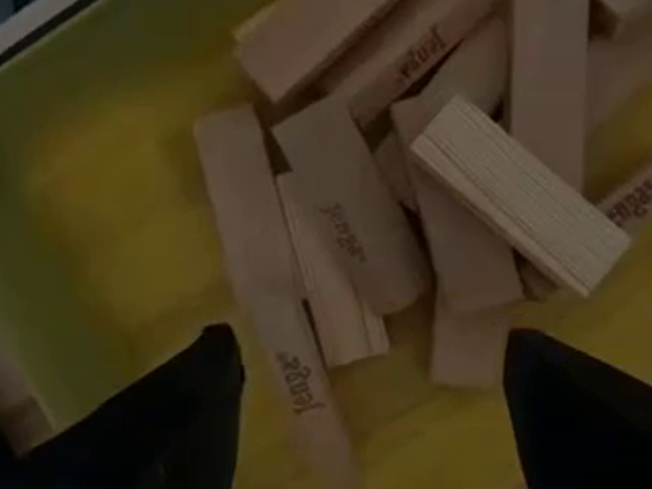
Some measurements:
> Rotate the picture 90 degrees clockwise: which edge, top or bottom, is the tan wooden block at pixel (432, 19) now closer to?
1) top
2) bottom
2
> Would the tan wooden block at pixel (432, 19) have to move rightward in the picture to reach its centre?
1) yes
2) no
2
